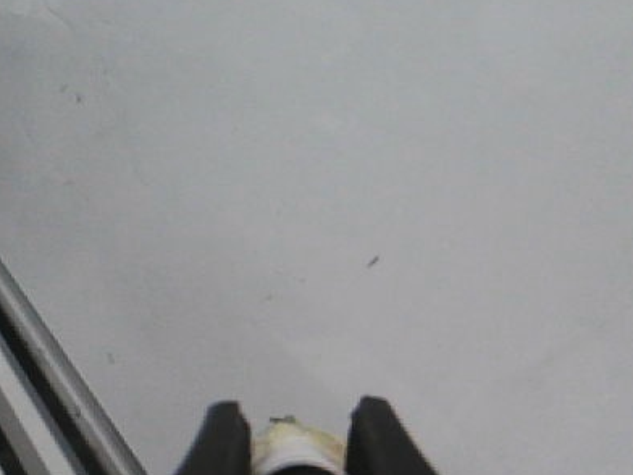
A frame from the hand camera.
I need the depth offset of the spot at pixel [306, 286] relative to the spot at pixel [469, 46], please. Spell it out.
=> Five centimetres.
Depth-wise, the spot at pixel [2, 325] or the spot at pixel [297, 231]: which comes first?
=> The spot at pixel [297, 231].
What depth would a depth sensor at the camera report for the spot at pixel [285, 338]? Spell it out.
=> Thirty-two centimetres.
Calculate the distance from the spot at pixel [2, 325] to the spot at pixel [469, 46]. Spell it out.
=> Thirty-four centimetres.
